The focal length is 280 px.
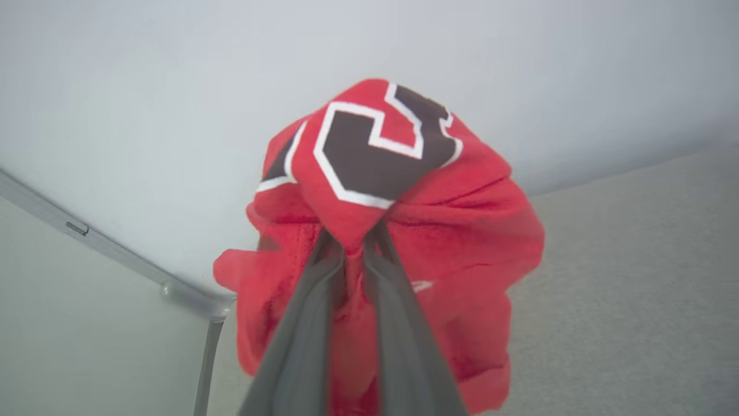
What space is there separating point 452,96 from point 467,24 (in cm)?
9.2

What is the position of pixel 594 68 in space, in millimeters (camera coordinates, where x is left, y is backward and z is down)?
(-314, -380, -183)

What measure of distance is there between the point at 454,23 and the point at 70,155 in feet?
1.889

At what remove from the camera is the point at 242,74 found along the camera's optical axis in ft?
1.147

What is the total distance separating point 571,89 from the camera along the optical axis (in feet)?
1.324

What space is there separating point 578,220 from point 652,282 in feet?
0.343

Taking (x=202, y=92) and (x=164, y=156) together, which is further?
(x=164, y=156)

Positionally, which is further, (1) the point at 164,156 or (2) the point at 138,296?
(2) the point at 138,296

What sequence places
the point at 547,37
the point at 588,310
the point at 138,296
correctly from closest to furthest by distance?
the point at 588,310
the point at 547,37
the point at 138,296

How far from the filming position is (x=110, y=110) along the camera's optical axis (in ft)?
1.197

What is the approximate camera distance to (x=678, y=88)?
413mm

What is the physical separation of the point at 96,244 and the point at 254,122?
0.343 m

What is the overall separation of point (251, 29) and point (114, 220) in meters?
0.430

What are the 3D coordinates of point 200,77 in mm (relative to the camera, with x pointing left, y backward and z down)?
(209, -347, -153)

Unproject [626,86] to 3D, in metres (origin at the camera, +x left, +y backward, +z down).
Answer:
(-0.385, -0.405, -0.169)

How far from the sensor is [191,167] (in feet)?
1.482

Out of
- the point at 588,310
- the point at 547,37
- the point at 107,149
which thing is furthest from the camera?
the point at 107,149

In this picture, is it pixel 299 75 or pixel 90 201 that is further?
pixel 90 201

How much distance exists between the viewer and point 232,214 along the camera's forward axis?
1.795 ft

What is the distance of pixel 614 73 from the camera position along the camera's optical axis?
38.8 cm

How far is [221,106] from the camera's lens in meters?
0.379

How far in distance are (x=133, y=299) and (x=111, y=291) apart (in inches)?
1.90

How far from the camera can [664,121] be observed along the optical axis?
460 mm
